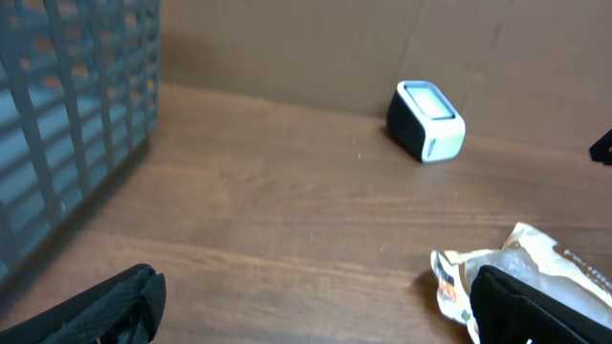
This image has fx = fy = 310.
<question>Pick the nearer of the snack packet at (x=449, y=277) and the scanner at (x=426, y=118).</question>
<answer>snack packet</answer>
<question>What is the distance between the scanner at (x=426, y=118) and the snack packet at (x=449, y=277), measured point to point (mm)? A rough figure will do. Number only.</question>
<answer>269</answer>
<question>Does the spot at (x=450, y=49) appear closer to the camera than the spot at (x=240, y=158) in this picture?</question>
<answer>No</answer>
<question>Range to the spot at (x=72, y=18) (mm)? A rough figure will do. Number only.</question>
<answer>189</answer>
